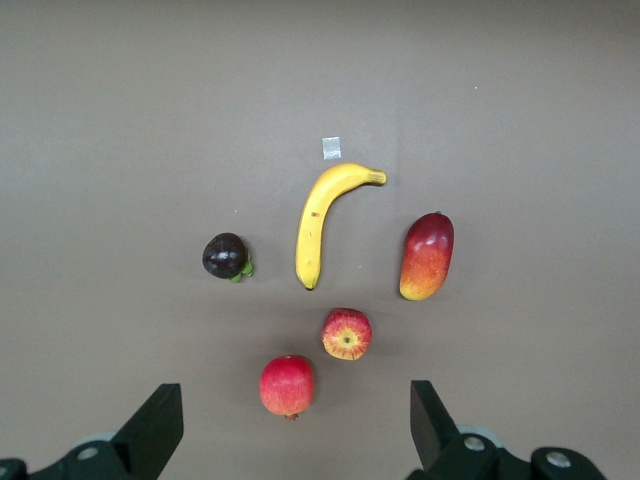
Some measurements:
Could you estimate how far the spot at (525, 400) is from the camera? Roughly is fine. 56 cm
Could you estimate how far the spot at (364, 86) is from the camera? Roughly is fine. 54 cm
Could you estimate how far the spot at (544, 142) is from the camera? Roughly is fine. 53 cm
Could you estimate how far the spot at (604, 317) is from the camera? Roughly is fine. 55 cm
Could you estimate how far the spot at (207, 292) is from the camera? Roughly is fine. 57 cm
